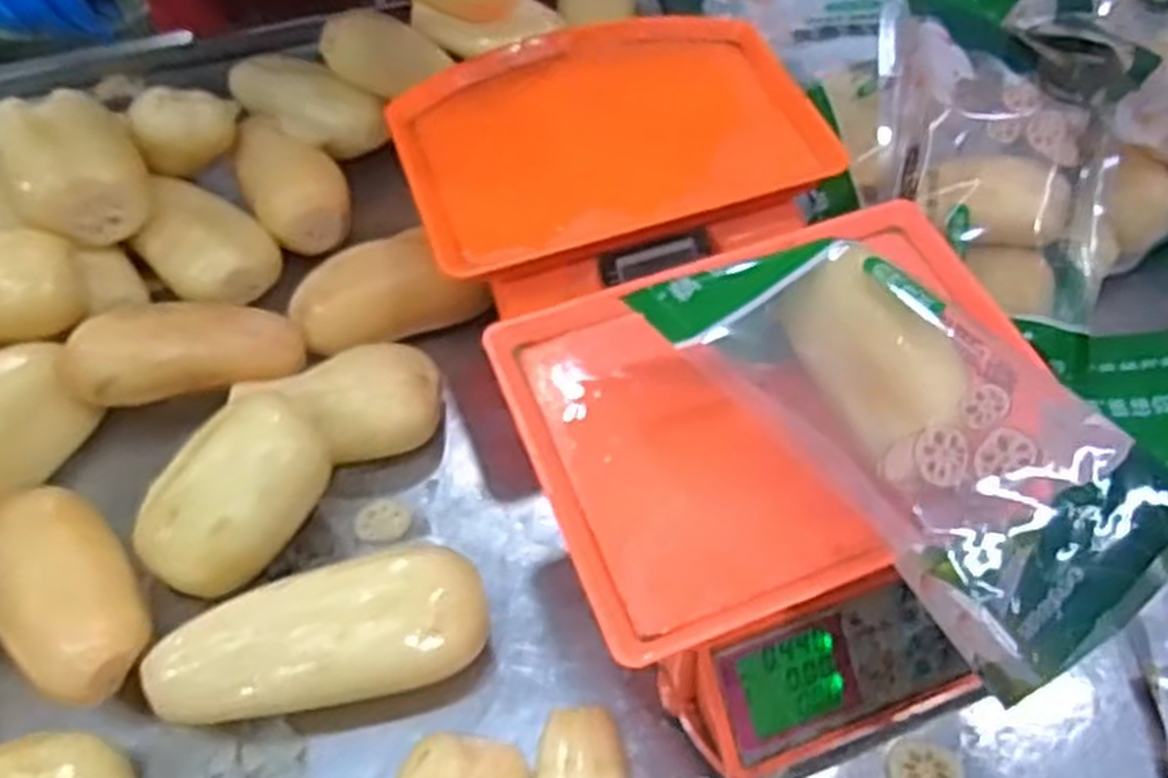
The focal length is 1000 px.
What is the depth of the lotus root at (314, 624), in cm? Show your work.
Edge pixels: (140, 686), (488, 599)
True size ~ 21.1 cm
Size in the image = sqrt((488 - 140)**2 + (686 - 599)**2) = 359 px
Depth = focal length * true size / size in the image = 1000 * 21.1 / 359 = 58.8 cm
